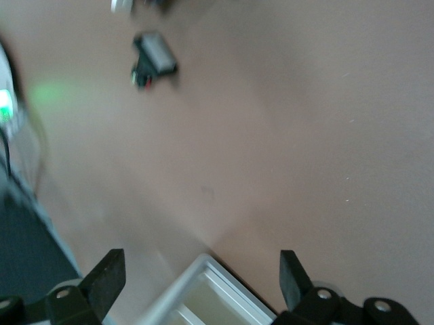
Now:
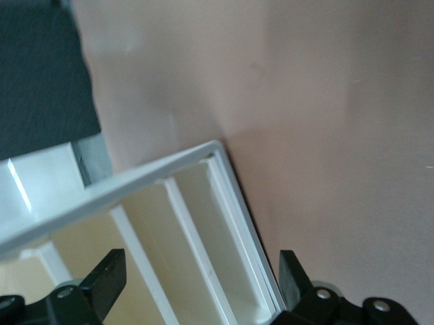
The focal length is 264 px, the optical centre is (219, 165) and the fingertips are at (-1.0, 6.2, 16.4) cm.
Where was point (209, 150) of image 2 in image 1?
[202, 265]
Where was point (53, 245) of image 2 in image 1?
out of view
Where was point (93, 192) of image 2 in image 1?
out of view
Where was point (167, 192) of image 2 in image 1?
[184, 321]
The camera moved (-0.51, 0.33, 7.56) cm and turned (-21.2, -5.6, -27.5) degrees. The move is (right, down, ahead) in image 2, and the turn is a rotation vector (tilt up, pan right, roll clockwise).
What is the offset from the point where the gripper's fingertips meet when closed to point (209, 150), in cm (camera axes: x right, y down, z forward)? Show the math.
Same point in image 1: (202, 265)
Lens distortion: small
With the camera's turn undone = (202, 265) rotated by (21.2, 5.6, 27.5) degrees = (208, 154)
Shift in y = 154 - 150 = 4 px, too small to triangulate
Depth by eye: about 33.3 cm
Right of the camera = (x - centre x) * depth / focal length = (209 - 219) * 33.3 / 264 = -1.3 cm
Down from the camera = (y - centre y) * depth / focal length = (150 - 165) * 33.3 / 264 = -1.9 cm
From the fingertips = (right, down, depth) - fingertips = (-1.3, -1.9, 33.3) - (-1.0, 6.2, 16.4) = (-0.3, -8.1, 16.9) cm
Would closing now pinch that exact spot? no
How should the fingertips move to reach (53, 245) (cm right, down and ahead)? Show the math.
Same point in image 1: out of view, so can't triangulate
Depth by eye: about 22.4 cm
Right of the camera: about -14.3 cm
Down from the camera: about 6.9 cm
From the fingertips = (right, down, depth) - fingertips = (-14.3, 6.9, 22.4) - (-1.0, 6.2, 16.4) = (-13.3, 0.7, 6.0) cm
Would closing now pinch that exact spot? no
